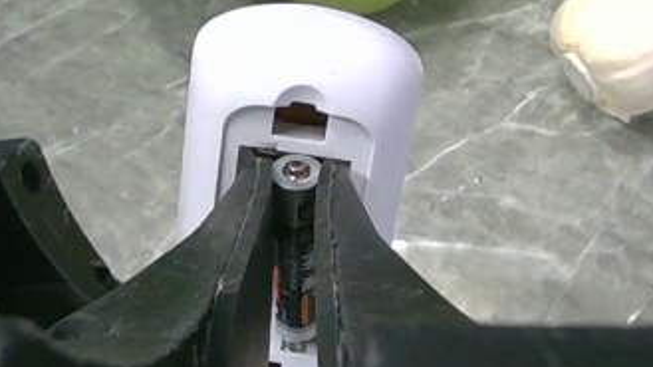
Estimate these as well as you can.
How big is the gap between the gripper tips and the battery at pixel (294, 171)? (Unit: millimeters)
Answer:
11
